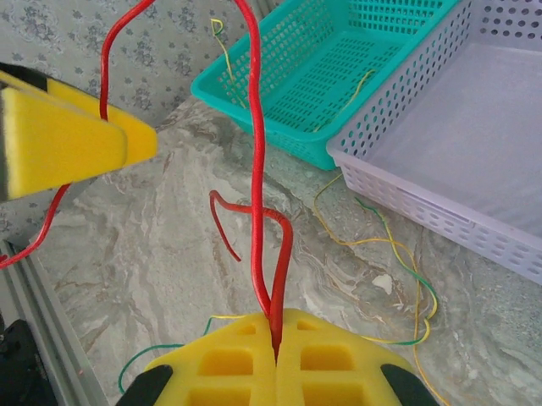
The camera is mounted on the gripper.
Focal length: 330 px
> Which is further into the scene, point [341, 334] or point [528, 379]?
point [528, 379]
> Which is further into the scene, point [362, 236] or point [516, 27]?
point [516, 27]
> Which is further into the scene, point [280, 315] or point [384, 108]?
point [384, 108]
> What's the camera depth reading for point [7, 130]? [cm] Digits only.
9.9
